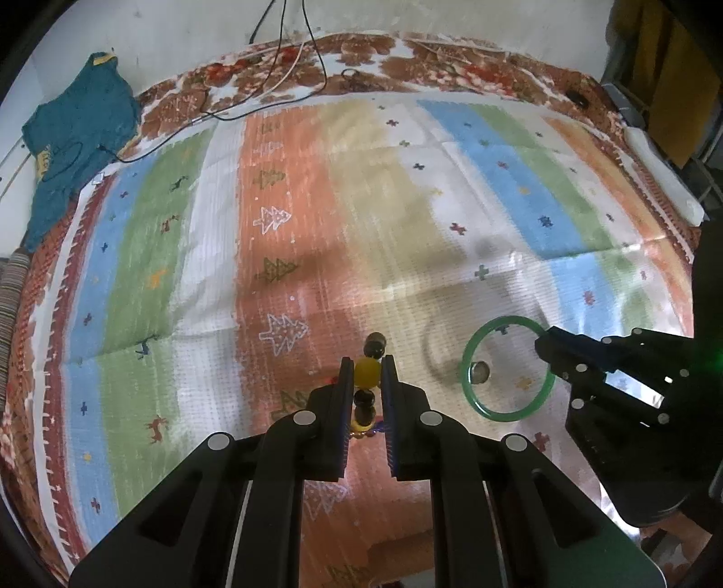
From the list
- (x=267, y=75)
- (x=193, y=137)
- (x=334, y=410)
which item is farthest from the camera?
(x=267, y=75)

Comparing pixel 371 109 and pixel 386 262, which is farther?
pixel 371 109

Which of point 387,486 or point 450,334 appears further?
point 450,334

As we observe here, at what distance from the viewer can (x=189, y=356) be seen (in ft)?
0.678

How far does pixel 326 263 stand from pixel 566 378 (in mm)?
220

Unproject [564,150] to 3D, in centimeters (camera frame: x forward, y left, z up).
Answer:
(40.9, -41.3, 30.7)

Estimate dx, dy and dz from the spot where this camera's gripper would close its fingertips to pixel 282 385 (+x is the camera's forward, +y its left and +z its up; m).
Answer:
(0.077, 0.067, -0.035)

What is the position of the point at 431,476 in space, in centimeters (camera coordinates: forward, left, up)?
(6.1, -1.7, -4.7)

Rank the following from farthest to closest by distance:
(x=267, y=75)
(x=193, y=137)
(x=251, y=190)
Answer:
(x=267, y=75) > (x=193, y=137) > (x=251, y=190)

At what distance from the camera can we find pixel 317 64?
0.477m

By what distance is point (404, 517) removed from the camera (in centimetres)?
16.4

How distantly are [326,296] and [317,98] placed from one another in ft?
1.360

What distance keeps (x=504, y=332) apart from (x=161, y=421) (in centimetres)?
32.5

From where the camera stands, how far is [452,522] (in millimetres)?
40

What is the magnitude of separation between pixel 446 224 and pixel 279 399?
23.7cm

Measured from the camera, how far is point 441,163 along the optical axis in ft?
1.100

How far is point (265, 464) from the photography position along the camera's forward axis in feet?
0.181

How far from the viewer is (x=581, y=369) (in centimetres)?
11.8

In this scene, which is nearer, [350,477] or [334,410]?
[334,410]

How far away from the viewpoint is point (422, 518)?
163 mm

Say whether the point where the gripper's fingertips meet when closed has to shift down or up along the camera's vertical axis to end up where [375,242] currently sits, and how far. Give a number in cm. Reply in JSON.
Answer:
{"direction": "up", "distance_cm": 9.0}

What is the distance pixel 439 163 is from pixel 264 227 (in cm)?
24.0

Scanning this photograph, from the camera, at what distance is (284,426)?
0.070 m

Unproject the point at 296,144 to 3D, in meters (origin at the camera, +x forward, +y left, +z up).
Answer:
(0.341, 0.099, 0.216)

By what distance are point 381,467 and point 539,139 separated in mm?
604

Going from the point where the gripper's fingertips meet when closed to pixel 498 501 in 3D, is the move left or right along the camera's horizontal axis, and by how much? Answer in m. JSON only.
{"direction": "right", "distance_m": 0.034}

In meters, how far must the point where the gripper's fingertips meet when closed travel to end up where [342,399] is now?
0.044
